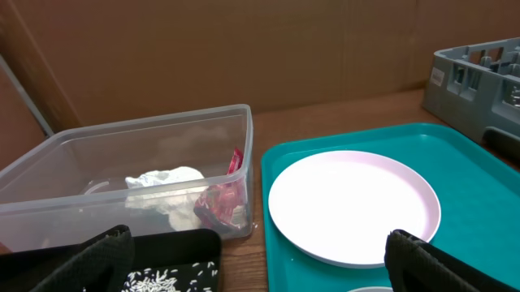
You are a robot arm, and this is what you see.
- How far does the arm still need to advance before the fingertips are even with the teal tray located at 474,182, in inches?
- 8 in
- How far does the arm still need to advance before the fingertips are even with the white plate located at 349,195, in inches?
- 8 in
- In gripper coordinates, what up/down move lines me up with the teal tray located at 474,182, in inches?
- down by 4 in
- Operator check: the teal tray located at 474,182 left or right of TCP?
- right
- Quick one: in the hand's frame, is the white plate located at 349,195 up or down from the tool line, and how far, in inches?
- down by 5 in
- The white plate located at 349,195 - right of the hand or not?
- yes
